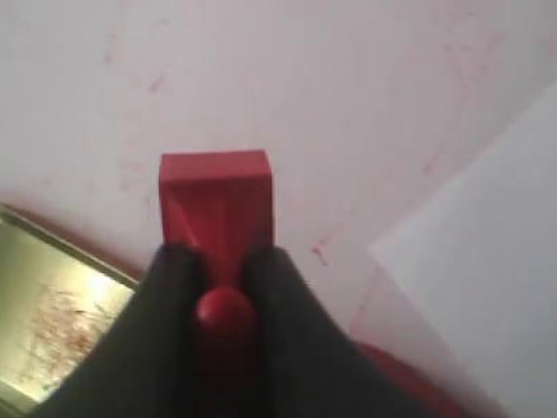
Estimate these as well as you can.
### Distance of the point at [4, 28] from the lens?
24.9 cm

### Camera-wise, the point at [10, 335] or the point at [456, 114], which is closer?
The point at [456, 114]

### Pick the farther one: the point at [333, 386] or the point at [204, 77].
The point at [204, 77]

### Tell me the distance from the camera to the point at [332, 113].
21.3 cm

